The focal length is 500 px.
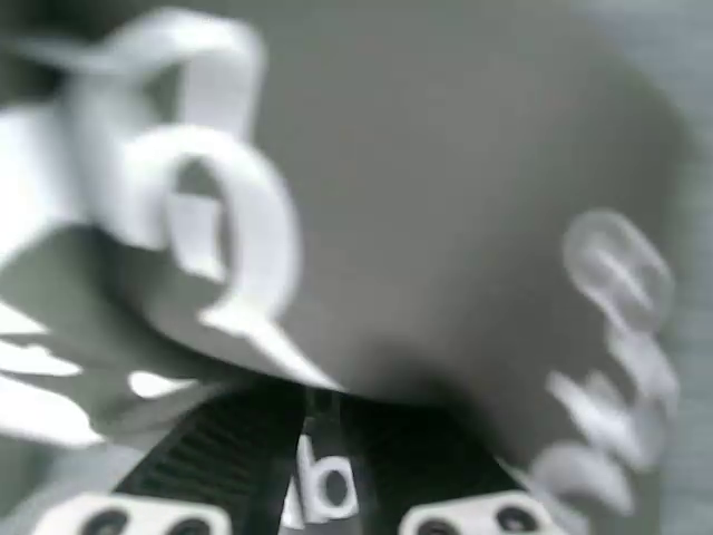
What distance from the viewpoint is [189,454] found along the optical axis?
87 millimetres

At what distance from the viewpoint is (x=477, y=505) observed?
0.07 m

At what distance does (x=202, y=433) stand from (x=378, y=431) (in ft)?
0.11

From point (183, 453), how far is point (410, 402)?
0.05 metres

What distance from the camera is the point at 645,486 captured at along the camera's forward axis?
13.8 centimetres

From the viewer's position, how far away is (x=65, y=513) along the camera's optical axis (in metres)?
0.07

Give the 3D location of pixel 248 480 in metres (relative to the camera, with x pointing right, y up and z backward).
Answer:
(-0.020, -0.035, -0.083)

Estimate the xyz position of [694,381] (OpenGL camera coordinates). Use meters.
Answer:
(0.083, -0.029, -0.128)

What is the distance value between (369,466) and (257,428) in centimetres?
2.4

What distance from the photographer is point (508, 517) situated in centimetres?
7.6

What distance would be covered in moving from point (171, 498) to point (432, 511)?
0.04 metres

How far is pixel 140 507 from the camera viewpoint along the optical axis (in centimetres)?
7.2

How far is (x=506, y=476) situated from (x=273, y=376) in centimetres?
5.6

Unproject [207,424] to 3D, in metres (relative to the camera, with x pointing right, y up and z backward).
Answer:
(-0.030, -0.029, -0.095)

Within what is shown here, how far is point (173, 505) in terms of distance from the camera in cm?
7.4

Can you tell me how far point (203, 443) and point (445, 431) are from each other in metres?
0.04

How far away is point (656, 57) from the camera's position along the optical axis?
0.338 feet

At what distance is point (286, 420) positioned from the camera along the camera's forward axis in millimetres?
102
